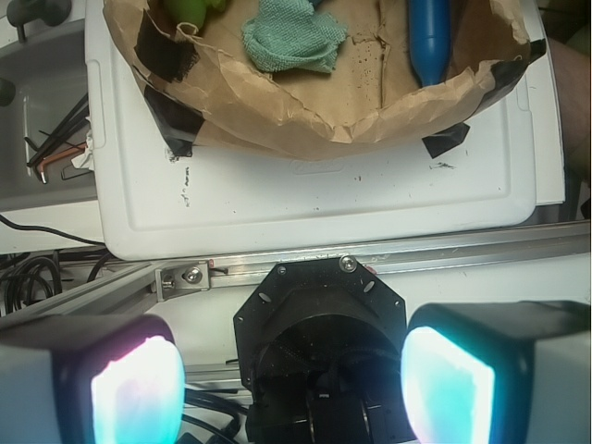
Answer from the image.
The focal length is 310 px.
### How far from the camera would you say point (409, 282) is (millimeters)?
275 millimeters

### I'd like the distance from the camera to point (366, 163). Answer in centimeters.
27.0 centimeters

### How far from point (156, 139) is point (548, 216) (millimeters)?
371 millimeters

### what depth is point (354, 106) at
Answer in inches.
10.0 inches

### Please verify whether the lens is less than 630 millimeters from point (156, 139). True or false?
True

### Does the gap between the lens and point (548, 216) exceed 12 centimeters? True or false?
True

